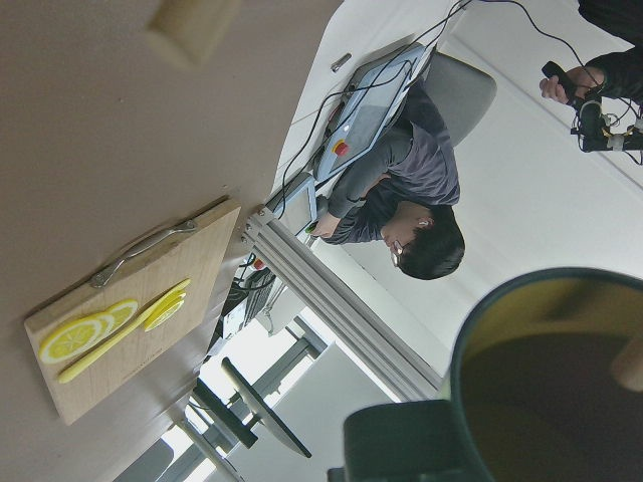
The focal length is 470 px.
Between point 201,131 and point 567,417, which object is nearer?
point 567,417

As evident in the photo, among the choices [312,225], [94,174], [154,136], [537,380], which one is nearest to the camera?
[537,380]

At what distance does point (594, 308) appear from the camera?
5.31 inches

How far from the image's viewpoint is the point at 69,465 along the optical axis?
2.861 ft

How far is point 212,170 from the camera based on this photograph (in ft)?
1.488

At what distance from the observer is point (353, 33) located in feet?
2.340

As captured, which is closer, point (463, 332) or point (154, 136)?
point (463, 332)

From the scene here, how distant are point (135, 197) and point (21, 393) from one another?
275mm

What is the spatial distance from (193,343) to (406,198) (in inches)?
32.90

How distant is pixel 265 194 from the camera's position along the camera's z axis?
1.995 ft

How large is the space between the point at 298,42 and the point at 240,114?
3.16 inches

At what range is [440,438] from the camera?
0.102 metres

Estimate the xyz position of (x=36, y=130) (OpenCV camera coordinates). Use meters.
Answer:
(-0.157, -0.063, 0.257)

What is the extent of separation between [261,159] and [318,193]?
2.418ft

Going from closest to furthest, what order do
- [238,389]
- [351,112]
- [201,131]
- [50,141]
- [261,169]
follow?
[50,141], [201,131], [261,169], [351,112], [238,389]

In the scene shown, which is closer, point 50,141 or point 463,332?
point 463,332

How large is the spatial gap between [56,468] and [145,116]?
0.772m

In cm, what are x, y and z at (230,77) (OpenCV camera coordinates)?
(-7.1, -12.9, 36.3)

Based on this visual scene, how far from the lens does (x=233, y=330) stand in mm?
1365

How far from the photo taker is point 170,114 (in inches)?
13.38

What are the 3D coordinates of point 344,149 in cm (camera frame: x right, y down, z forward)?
(4.4, -19.1, 94.1)

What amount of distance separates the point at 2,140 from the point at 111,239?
0.546 ft

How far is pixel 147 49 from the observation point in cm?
27.7
